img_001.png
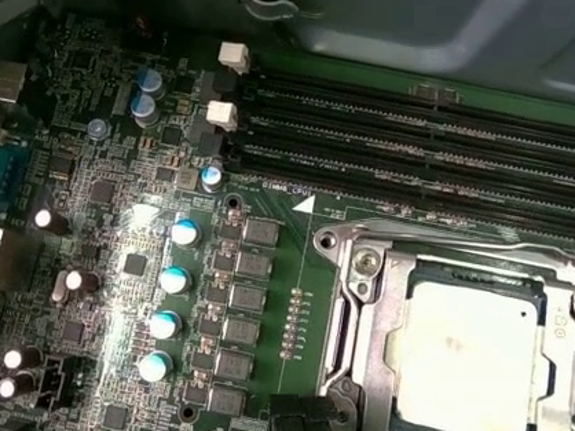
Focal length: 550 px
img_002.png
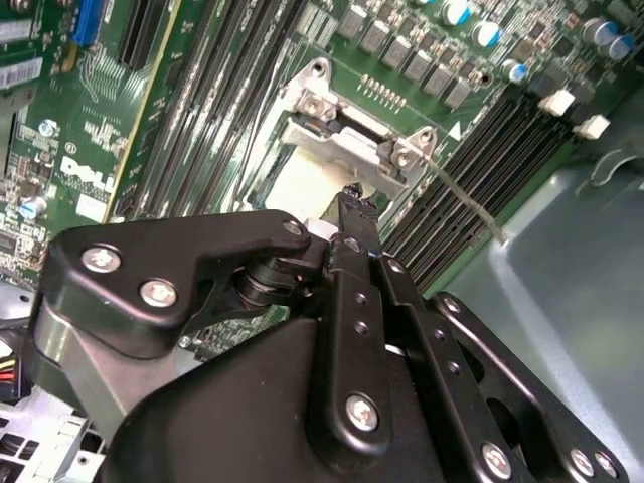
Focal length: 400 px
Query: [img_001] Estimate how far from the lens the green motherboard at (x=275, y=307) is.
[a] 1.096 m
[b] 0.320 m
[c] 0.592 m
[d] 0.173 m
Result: [d]
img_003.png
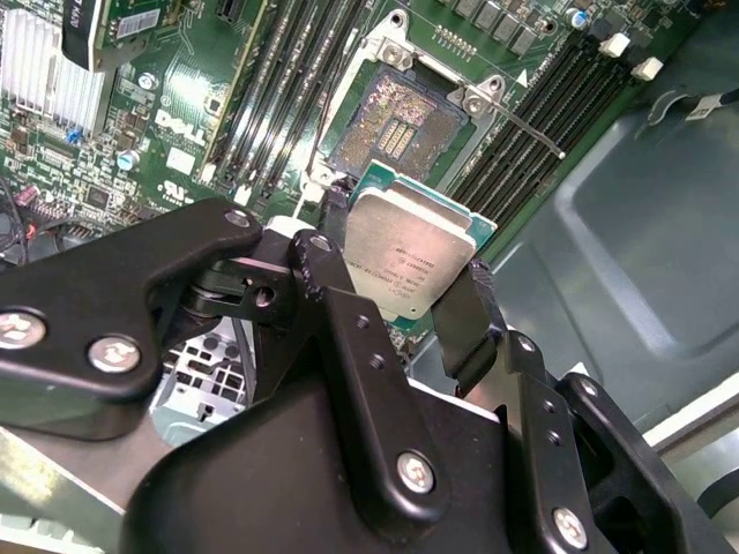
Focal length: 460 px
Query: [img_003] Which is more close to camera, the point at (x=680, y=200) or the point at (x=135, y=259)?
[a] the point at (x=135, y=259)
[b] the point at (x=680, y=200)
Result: [a]
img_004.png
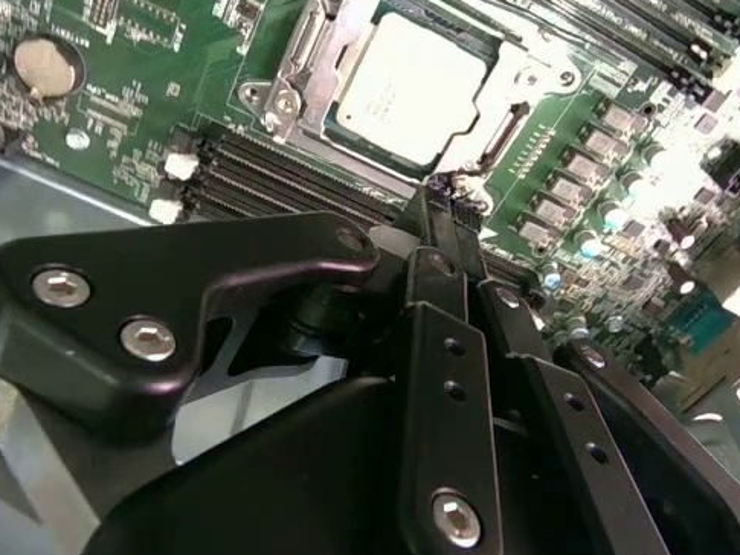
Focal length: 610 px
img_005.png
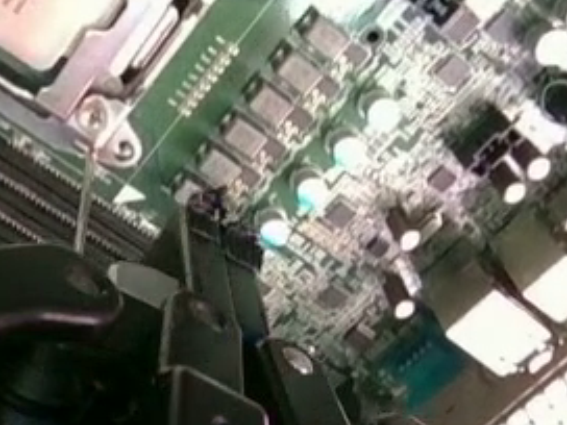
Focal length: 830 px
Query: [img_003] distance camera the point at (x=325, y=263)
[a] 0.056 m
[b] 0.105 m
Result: [b]
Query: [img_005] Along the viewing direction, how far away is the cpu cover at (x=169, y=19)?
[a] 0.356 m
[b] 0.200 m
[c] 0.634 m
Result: [b]
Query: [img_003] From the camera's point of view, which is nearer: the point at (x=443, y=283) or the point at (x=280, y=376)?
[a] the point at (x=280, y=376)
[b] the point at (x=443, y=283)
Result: [a]
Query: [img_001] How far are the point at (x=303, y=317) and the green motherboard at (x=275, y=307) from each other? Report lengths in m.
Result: 0.009 m
